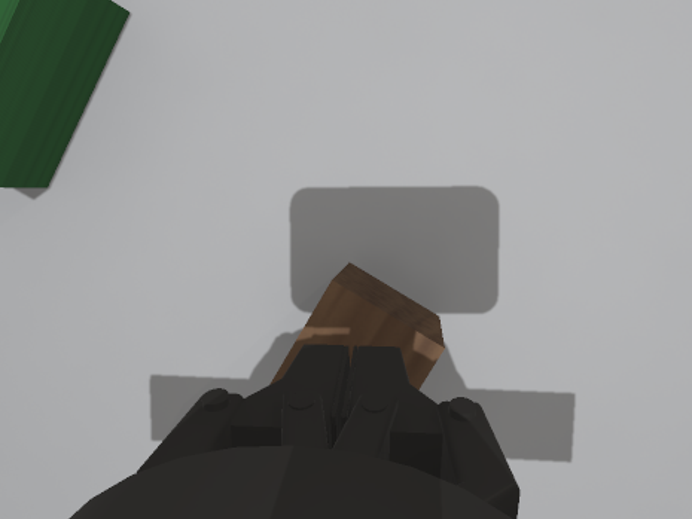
A string stretched from the cube seen at (372, 323) to the spot at pixel (295, 69) would measure 80 mm.
The cube seen at (372, 323) has a depth from the camera of 126 mm.
The depth at the spot at pixel (295, 69) is 152 mm.
The range from the camera to the spot at pixel (500, 0) is 141 mm.
